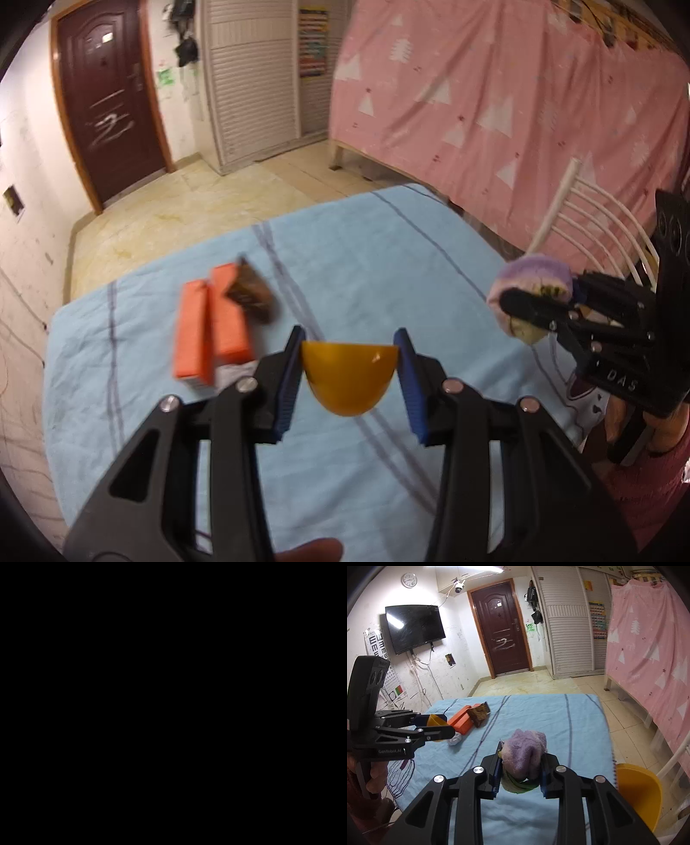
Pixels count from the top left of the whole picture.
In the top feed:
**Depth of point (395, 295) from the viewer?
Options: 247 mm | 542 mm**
247 mm

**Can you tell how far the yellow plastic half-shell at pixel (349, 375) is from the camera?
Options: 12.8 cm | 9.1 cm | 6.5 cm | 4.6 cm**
9.1 cm

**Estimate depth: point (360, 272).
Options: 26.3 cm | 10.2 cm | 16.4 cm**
26.3 cm

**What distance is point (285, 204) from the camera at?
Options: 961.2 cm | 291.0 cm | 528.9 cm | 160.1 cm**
160.1 cm

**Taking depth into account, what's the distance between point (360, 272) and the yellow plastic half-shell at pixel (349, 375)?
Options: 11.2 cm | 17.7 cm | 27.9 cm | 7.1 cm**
17.7 cm

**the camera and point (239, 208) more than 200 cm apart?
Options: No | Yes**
No

